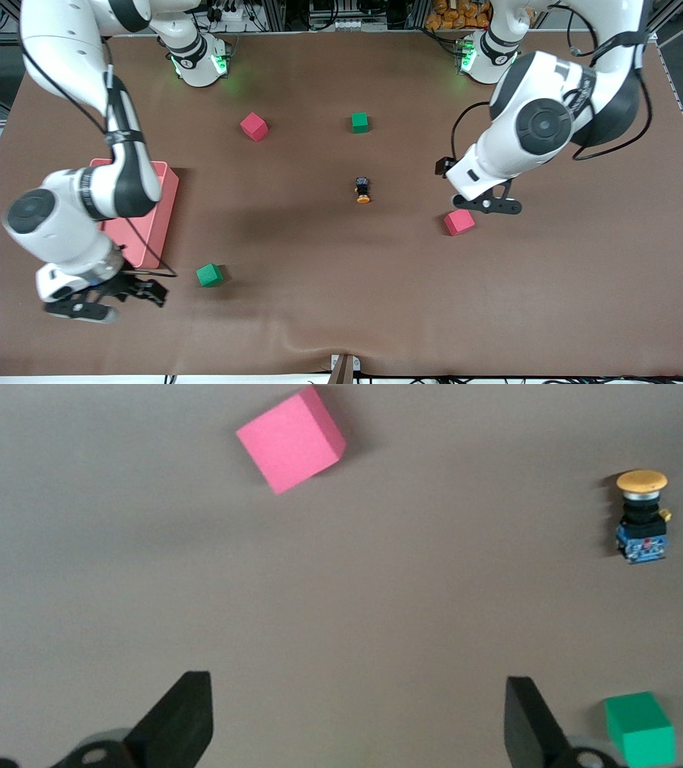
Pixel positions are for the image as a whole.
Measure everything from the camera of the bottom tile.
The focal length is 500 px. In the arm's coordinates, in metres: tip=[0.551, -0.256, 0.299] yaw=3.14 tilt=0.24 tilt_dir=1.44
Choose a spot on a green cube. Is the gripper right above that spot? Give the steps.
Green cube: pixel (639, 729)
Where the gripper would land: (388, 475)
Gap right in the picture ≈ 0.243 m
Gap up in the picture ≈ -0.249 m
Picture right, in the arm's axes = (cos(yaw), sin(yaw)) = (cos(3.14), sin(3.14)) = (-1.000, 0.002)
Picture up, in the arm's axes = (-sin(yaw), cos(yaw)) = (-0.002, -1.000)
Move = gap right × picture right + gap up × picture up = 0.243 × (-1.000, 0.002) + (-0.249) × (-0.002, -1.000) = (-0.243, 0.249) m
Target = tip + move = (0.551, -0.256) + (-0.243, 0.249) = (0.308, -0.007) m
Length of the move = √((-0.243)² + 0.249²) = 0.348 m
Lined up (within 0.02 m)? 0.348 ≥ 0.02, so no
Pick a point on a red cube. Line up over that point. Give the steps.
Red cube: pixel (292, 440)
Where the gripper would land: (388, 475)
Gap right in the picture ≈ -0.071 m
Gap up in the picture ≈ 0.045 m
Picture right, in the arm's axes = (cos(yaw), sin(yaw)) = (cos(3.14), sin(3.14)) = (-1.000, 0.002)
Picture up, in the arm's axes = (-sin(yaw), cos(yaw)) = (-0.002, -1.000)
Move = gap right × picture right + gap up × picture up = -0.071 × (-1.000, 0.002) + 0.045 × (-0.002, -1.000) = (0.071, -0.045) m
Target = tip + move = (0.551, -0.256) + (0.071, -0.045) = (0.622, -0.301) m
Length of the move = √(0.071² + (-0.045)²) = 0.084 m
Lined up to begin with (within 0.02 m)? 0.084 ≥ 0.02, so no
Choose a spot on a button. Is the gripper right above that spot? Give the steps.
Button: pixel (640, 517)
Where the gripper would land: (388, 475)
Gap right in the picture ≈ 0.219 m
Gap up in the picture ≈ -0.033 m
Picture right, in the arm's axes = (cos(yaw), sin(yaw)) = (cos(3.14), sin(3.14)) = (-1.000, 0.002)
Picture up, in the arm's axes = (-sin(yaw), cos(yaw)) = (-0.002, -1.000)
Move = gap right × picture right + gap up × picture up = 0.219 × (-1.000, 0.002) + (-0.033) × (-0.002, -1.000) = (-0.219, 0.033) m
Target = tip + move = (0.551, -0.256) + (-0.219, 0.033) = (0.332, -0.223) m
Length of the move = √((-0.219)² + 0.033²) = 0.221 m
Lined up (within 0.02 m)? 0.221 ≥ 0.02, so no
